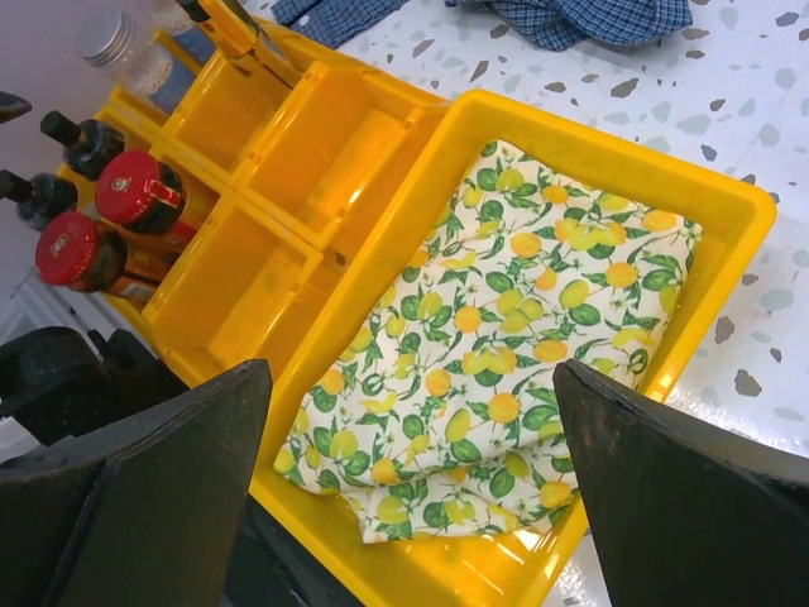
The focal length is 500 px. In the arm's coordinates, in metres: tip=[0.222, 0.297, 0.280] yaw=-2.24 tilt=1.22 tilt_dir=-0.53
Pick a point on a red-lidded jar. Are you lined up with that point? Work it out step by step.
Red-lidded jar: at (82, 256)
Spot straight below the gripper: (519, 427)
Offset right in the image ≈ -0.333 m
Offset up in the image ≈ 0.141 m
Image right, in the arm's axes = (cos(yaw), sin(yaw)) = (cos(-2.24), sin(-2.24)) = (-0.620, -0.784)
Image up, in the arm's axes = (-sin(yaw), cos(yaw)) = (0.784, -0.620)
Move = offset right × image right + offset up × image up = -0.333 × (-0.620, -0.784) + 0.141 × (0.784, -0.620) = (0.317, 0.174) m
Target = tip + move = (0.222, 0.297) + (0.317, 0.174) = (0.539, 0.471) m
Distance to move = √(0.317² + 0.174²) = 0.362 m
Lined up (within 0.02 m)? 0.362 ≥ 0.02, so no
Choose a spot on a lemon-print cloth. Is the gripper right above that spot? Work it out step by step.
Lemon-print cloth: at (431, 424)
Spot straight below the gripper: (519, 427)
Offset right in the image ≈ -0.066 m
Offset up in the image ≈ 0.006 m
Image right, in the arm's axes = (cos(yaw), sin(yaw)) = (cos(-2.24), sin(-2.24)) = (-0.620, -0.784)
Image up, in the arm's axes = (-sin(yaw), cos(yaw)) = (0.784, -0.620)
Move = offset right × image right + offset up × image up = -0.066 × (-0.620, -0.784) + 0.006 × (0.784, -0.620) = (0.046, 0.048) m
Target = tip + move = (0.222, 0.297) + (0.046, 0.048) = (0.268, 0.345) m
Distance to move = √(0.046² + 0.048²) = 0.066 m
Lined up (within 0.02 m)? 0.066 ≥ 0.02, so no
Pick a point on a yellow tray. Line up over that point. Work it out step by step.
Yellow tray: at (503, 569)
Spot straight below the gripper: (519, 427)
Offset right in the image ≈ -0.028 m
Offset up in the image ≈ -0.096 m
Image right, in the arm's axes = (cos(yaw), sin(yaw)) = (cos(-2.24), sin(-2.24)) = (-0.620, -0.784)
Image up, in the arm's axes = (-sin(yaw), cos(yaw)) = (0.784, -0.620)
Move = offset right × image right + offset up × image up = -0.028 × (-0.620, -0.784) + (-0.096) × (0.784, -0.620) = (-0.058, 0.081) m
Target = tip + move = (0.222, 0.297) + (-0.058, 0.081) = (0.164, 0.378) m
Distance to move = √((-0.058)² + 0.081²) = 0.100 m
Lined up before the move (within 0.02 m)? 0.100 ≥ 0.02, so no
